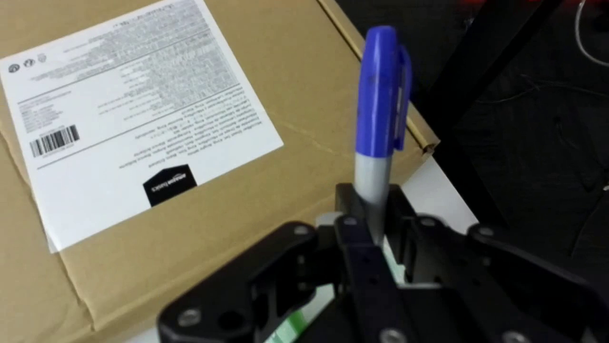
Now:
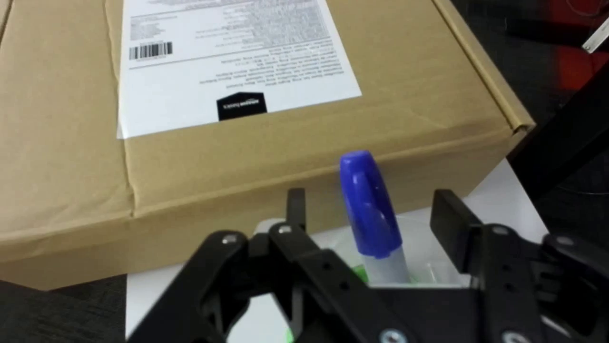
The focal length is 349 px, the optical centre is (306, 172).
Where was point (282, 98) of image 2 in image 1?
[209, 166]
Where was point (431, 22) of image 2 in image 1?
[333, 46]
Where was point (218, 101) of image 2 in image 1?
[144, 184]
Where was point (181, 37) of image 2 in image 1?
[83, 117]
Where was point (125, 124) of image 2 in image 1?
[54, 235]
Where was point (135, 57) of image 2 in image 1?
[39, 153]
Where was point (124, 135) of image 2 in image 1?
[58, 247]
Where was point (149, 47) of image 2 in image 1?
[51, 137]
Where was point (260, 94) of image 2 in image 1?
[186, 166]
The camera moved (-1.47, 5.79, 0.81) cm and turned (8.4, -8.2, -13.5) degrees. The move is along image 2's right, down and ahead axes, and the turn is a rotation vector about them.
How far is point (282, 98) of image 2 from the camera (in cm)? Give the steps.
Match in image 1: (209, 166)
Lens distortion: small
With the camera's turn undone = (209, 166) rotated by (-8.4, 8.2, 13.5) degrees = (258, 200)
Parallax in y = 200 - 98 = 102 px
Pixels from centre = 200 - 172 = 28 px
Depth = (focal length * move down - pixels from centre * move ahead) / parallax = (349 * 5.79 - 28 * 0.81) / 102 = (2020.71 - 22.68) / 102 = 1998.03 / 102 = 19.6 cm
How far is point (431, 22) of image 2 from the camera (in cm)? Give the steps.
Match in image 1: (333, 46)
Lens distortion: small
With the camera's turn undone = (333, 46) rotated by (-8.4, 8.2, 13.5) degrees = (404, 114)
Parallax in y = 114 - 22 = 92 px
Pixels from centre = 114 - 172 = -58 px
Depth = (focal length * move down - pixels from centre * move ahead) / parallax = (349 * 5.79 - (-58) * 0.81) / 92 = (2020.71 - (-46.98)) / 92 = 2067.69 / 92 = 22.5 cm
